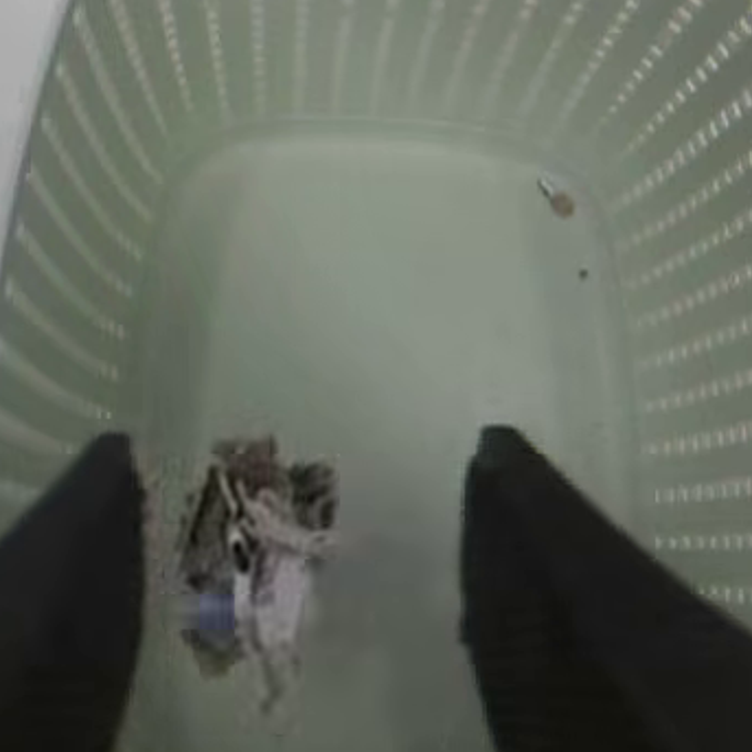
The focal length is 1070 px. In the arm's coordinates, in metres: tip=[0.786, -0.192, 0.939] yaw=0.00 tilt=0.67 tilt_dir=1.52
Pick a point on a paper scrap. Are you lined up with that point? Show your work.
Paper scrap: pixel (253, 564)
Going straight down, the gripper lands at: (267, 488)
Gap right in the image: about -0.003 m
Gap up in the image: about -0.018 m
Image right, in the arm's axes = (cos(yaw), sin(yaw)) = (cos(0.00), sin(0.00)) = (1.000, 0.000)
Image up, in the arm's axes = (-sin(yaw), cos(yaw)) = (0.000, 1.000)
Move = gap right * image right + gap up * image up = -0.003 * (1.000, 0.000) + (-0.018) * (0.000, 1.000) = (-0.003, -0.018) m
Target = tip + move = (0.786, -0.192) + (-0.003, -0.018) = (0.783, -0.210) m
Length of the move = sqrt((-0.003)^2 + (-0.018)^2) = 0.018 m
Lined up (within 0.02 m)? 0.018 < 0.02, so yes
